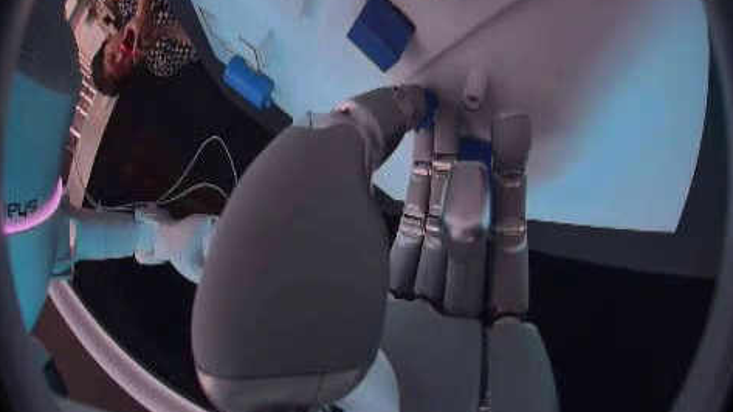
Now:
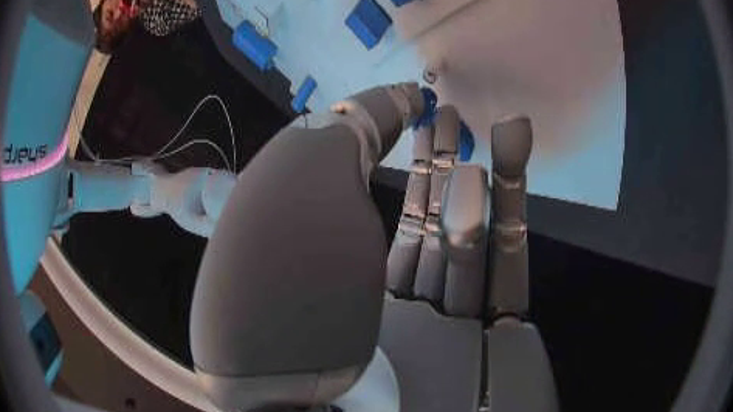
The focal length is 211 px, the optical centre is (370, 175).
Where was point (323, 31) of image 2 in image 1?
[321, 56]
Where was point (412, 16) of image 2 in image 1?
[449, 14]
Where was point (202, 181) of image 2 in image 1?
[204, 229]
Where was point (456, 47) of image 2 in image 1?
[507, 57]
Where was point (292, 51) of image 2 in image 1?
[290, 86]
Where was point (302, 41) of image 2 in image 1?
[299, 71]
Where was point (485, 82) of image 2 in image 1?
[543, 102]
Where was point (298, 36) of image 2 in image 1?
[293, 66]
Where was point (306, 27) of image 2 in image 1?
[301, 53]
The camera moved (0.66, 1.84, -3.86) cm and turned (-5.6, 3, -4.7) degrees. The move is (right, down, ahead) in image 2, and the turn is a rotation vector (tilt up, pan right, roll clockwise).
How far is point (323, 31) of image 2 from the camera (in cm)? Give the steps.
Match in image 1: (321, 56)
Lens distortion: too large to triangulate
Depth ≈ 17.1 cm
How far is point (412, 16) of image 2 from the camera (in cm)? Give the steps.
Match in image 1: (449, 14)
Lens distortion: too large to triangulate
Depth ≈ 10.3 cm
